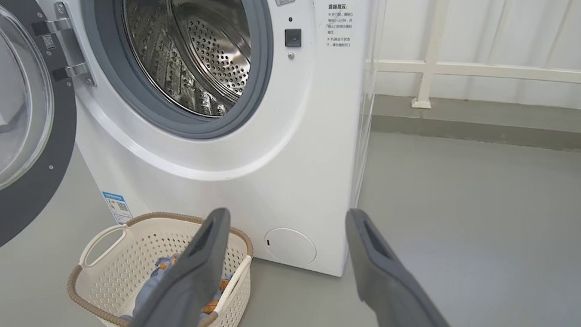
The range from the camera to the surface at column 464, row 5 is 40.1 inches.
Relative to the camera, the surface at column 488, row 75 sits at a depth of 42.4 inches.
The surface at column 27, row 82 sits 16.2 inches from the camera.
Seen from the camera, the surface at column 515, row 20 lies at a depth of 39.1 inches.
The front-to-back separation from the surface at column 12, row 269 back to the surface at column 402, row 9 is 17.4 inches.
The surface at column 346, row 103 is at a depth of 15.1 inches.
